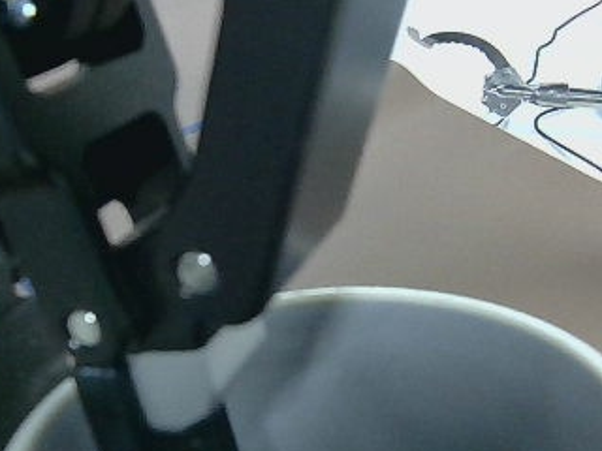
far object point [450, 269] vs point [64, 348]: point [450, 269]
farther of point [335, 269] and point [324, 31]: point [335, 269]
point [25, 155] camera depth: 0.11 m
point [32, 72] z distance from camera: 0.12 m
camera depth of point [174, 444]: 0.14 m
